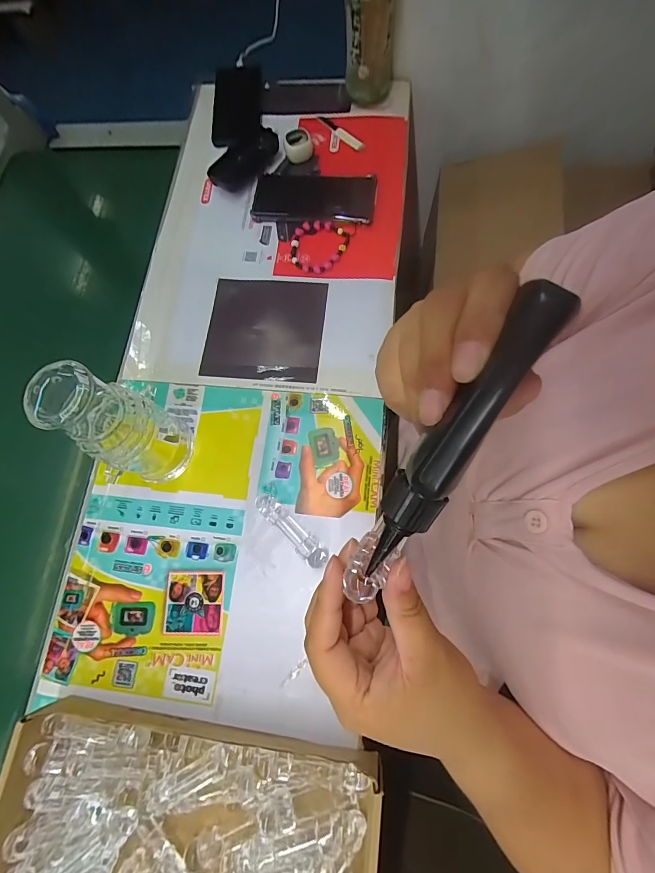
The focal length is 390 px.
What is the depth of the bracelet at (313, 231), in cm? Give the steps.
Opposite edges: (290, 242), (350, 242)
Actual size ≈ 7.8 cm
Size in pixels = 350 − 290 = 60 px
Distance from the camera = focal length × actual size / size in pixels = 390 × 7.8 / 60 = 50.7 cm
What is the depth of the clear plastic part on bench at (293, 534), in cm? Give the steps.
Opposite edges: (258, 496), (325, 564)
Actual size ≈ 10.0 cm
Size in pixels = √((325 − 258)² + (564 − 496)²) = 95 px
Distance from the camera = focal length × actual size / size in pixels = 390 × 10.0 / 95 = 41.1 cm
